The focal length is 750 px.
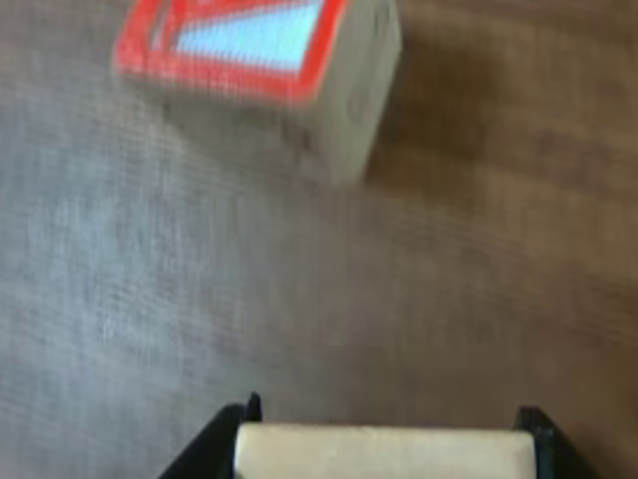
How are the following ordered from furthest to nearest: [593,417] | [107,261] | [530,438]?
[107,261], [593,417], [530,438]

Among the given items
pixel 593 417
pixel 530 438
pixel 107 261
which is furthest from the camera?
pixel 107 261

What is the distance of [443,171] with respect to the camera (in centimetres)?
11.5

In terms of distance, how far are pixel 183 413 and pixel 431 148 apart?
55mm

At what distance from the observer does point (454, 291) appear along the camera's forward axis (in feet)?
0.360

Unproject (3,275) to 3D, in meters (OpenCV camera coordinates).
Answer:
(-0.052, 0.006, 0.130)

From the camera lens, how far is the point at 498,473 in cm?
7.9

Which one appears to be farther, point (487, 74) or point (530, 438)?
point (487, 74)

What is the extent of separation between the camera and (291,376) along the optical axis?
0.369 feet

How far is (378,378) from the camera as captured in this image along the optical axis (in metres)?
0.109

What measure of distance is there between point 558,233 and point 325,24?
0.151ft

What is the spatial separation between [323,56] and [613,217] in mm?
50

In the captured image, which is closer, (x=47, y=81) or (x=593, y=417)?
(x=593, y=417)

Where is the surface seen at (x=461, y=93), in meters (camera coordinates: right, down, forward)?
(0.023, -0.024, 0.118)

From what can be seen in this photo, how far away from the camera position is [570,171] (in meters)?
0.110

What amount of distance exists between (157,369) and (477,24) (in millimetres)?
75

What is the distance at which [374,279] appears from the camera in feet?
0.372

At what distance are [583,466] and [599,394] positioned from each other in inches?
1.12

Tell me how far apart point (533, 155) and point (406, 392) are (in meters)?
0.040

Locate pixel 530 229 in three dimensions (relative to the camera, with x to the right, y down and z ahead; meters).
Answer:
(0.032, -0.002, 0.109)

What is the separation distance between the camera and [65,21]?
0.467 feet

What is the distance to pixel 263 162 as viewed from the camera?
0.118 meters

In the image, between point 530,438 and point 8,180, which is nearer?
point 530,438
